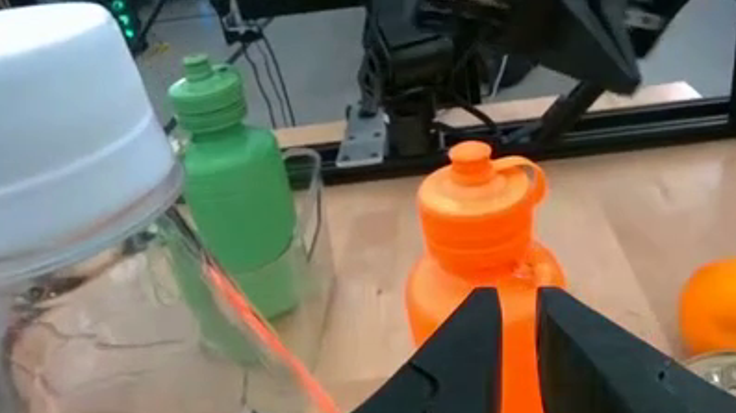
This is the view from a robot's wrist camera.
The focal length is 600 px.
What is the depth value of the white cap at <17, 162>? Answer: It's about 6.9 centimeters away.
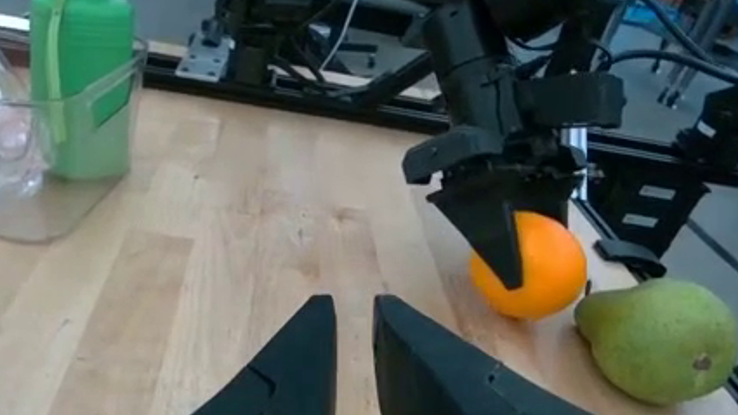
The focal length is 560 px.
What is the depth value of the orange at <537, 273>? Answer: It's about 38.4 centimeters away.
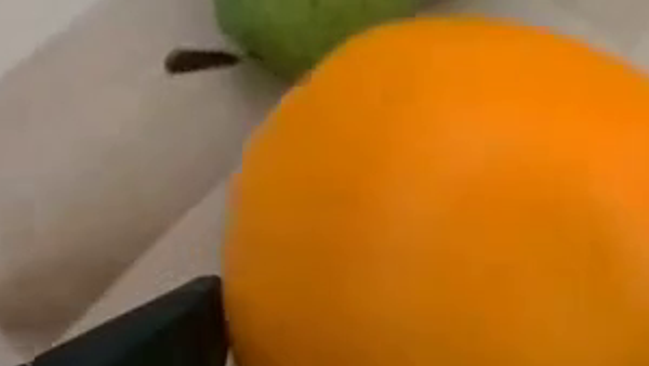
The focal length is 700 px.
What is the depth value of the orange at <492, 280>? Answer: It's about 7.5 centimeters away.
